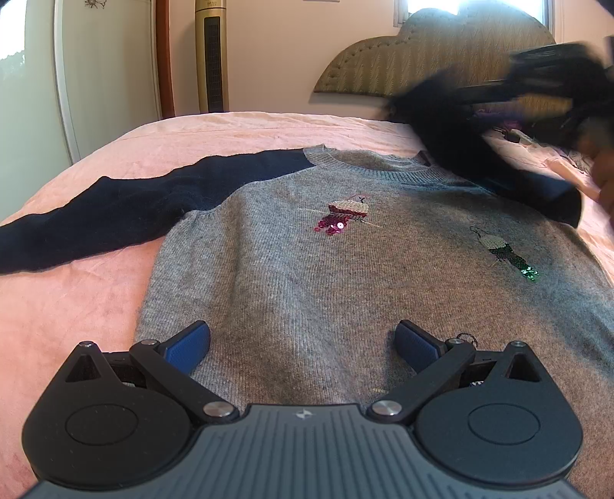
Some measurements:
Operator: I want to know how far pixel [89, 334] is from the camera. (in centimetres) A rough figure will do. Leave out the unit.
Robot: 13
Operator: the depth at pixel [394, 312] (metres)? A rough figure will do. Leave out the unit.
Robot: 0.15
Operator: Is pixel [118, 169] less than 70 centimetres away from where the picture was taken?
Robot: Yes.
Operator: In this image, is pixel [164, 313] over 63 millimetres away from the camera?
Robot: Yes.
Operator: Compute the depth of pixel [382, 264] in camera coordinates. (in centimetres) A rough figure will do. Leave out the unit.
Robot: 19
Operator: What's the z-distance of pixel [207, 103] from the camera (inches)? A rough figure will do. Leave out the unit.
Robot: 41
